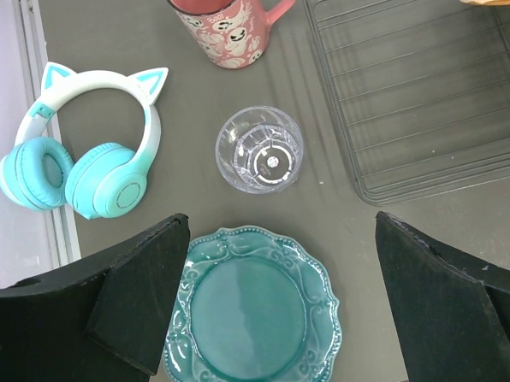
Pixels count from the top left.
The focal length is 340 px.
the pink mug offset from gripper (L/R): left: 2 inches
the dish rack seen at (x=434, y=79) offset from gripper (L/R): right: 7 inches
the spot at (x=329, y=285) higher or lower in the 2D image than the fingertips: lower
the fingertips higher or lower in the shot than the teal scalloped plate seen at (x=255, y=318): higher
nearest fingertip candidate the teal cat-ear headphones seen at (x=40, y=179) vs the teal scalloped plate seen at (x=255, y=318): the teal scalloped plate
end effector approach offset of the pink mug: 10 inches
